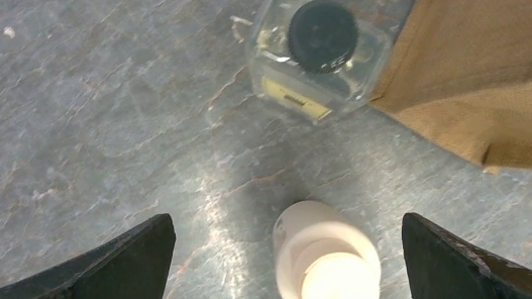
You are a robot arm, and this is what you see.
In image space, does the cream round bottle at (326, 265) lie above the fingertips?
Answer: No.
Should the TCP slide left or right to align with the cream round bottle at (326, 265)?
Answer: Right.
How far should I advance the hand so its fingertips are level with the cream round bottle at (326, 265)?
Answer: 2.0 centimetres.
